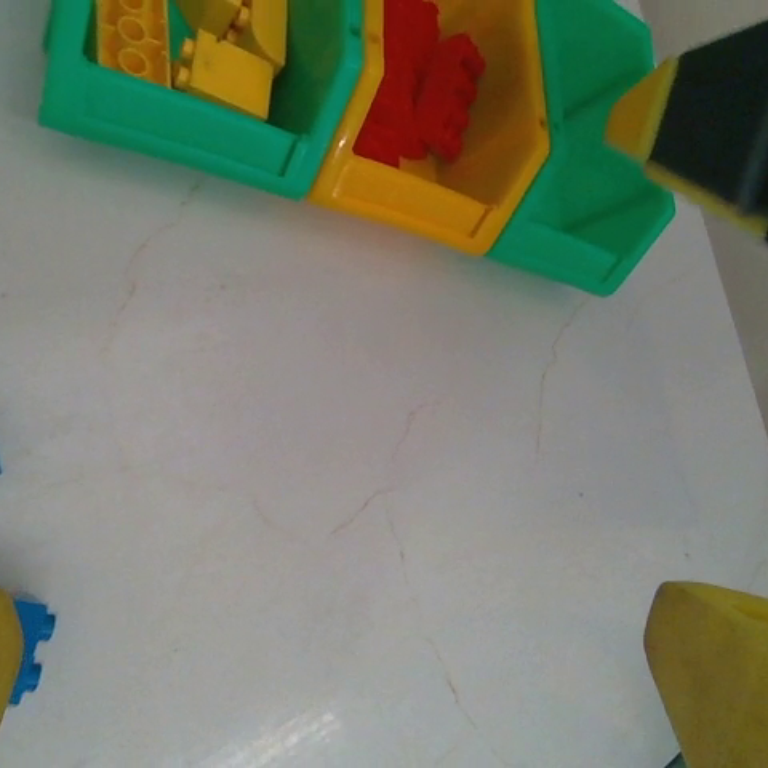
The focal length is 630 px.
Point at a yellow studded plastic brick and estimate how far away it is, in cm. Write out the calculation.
Pixel: (130, 24)
Endpoints: (96, 43), (167, 43)
Apparent size = 167 - 96 = 71 px
Real size ≈ 3.1 cm
Distance = focal length · real size / apparent size = 630 · 3.1 / 71 = 27.5 cm
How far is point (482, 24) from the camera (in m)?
0.38
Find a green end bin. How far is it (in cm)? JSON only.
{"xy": [93, 103], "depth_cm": 24.6}
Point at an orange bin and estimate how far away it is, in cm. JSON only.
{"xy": [460, 204], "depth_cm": 33.8}
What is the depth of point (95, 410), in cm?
26.1
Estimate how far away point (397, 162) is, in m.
0.35
